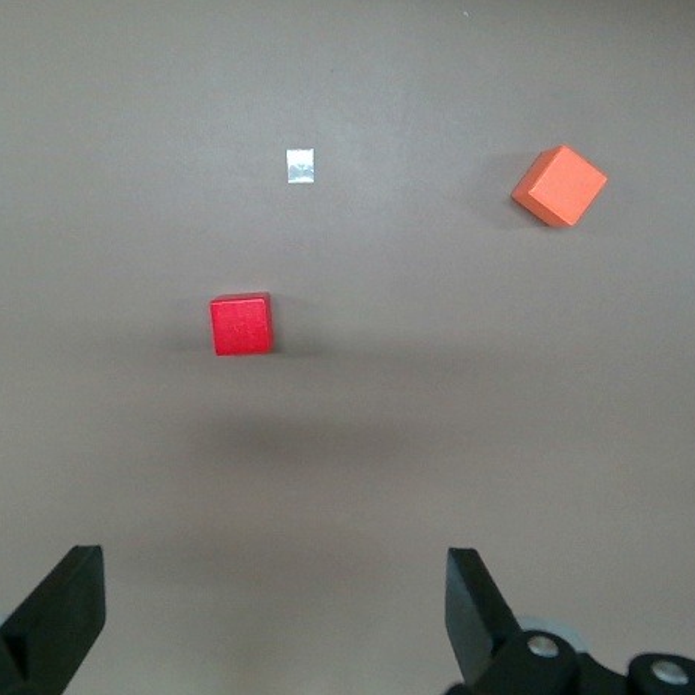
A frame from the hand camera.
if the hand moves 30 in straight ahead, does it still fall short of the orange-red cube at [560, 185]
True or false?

False

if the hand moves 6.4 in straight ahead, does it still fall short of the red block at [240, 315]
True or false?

True

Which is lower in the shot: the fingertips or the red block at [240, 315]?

The fingertips

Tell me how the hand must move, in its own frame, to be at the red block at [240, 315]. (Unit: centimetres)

Left by 5.4 cm, up by 5.4 cm and forward by 35.0 cm

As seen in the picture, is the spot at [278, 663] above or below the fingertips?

Below

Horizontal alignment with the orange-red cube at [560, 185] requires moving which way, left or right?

Right

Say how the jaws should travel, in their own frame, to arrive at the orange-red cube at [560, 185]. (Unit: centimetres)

Right by 21.6 cm, up by 16.4 cm and forward by 33.6 cm

